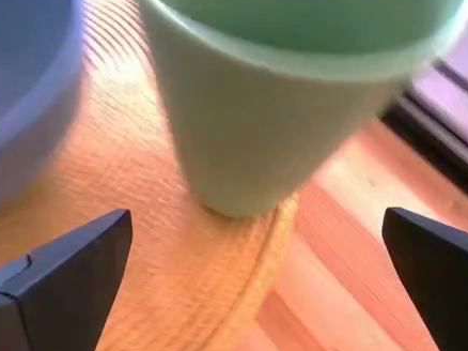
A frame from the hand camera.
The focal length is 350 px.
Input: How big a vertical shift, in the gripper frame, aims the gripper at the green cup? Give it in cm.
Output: up by 5.0 centimeters
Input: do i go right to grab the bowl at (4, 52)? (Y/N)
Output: N
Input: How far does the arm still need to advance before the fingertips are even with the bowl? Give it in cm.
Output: 8.3 centimeters
